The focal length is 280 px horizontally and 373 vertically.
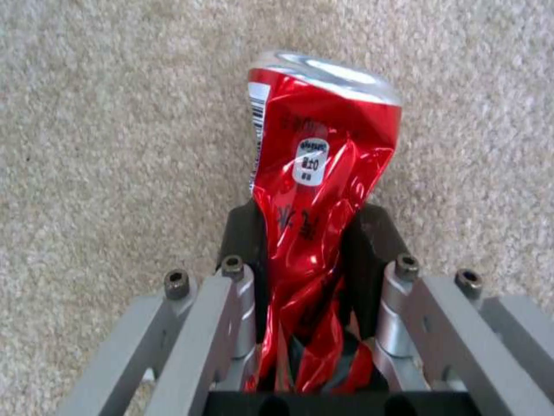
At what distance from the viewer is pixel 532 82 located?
0.395ft

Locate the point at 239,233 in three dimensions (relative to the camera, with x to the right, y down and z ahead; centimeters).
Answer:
(-1.3, 0.7, 9.8)

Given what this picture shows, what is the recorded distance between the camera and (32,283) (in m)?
0.152

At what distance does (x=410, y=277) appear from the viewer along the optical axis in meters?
0.082

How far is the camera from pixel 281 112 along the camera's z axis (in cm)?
9.6

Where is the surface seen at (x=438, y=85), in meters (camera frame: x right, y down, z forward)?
(0.072, -0.041, 0.126)

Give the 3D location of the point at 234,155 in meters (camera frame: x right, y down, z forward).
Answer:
(-0.021, -0.019, 0.139)

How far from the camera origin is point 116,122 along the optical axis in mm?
149

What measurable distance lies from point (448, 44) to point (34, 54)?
0.218m

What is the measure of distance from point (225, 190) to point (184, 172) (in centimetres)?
2.3

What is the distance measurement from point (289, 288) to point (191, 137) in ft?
0.255

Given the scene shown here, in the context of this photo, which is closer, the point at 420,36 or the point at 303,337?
the point at 303,337

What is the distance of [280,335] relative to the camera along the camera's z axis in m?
0.107

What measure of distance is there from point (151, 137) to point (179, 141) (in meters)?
0.016

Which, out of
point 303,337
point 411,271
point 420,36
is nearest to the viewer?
point 411,271

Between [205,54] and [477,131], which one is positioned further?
[205,54]

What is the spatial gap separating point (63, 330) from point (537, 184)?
232 millimetres

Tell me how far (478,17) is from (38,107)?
228mm

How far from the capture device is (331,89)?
0.303 feet

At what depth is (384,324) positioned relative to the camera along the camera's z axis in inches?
3.45

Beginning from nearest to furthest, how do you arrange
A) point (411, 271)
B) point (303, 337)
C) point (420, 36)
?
point (411, 271) < point (303, 337) < point (420, 36)

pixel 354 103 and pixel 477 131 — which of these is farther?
pixel 477 131

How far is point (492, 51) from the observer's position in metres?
0.123
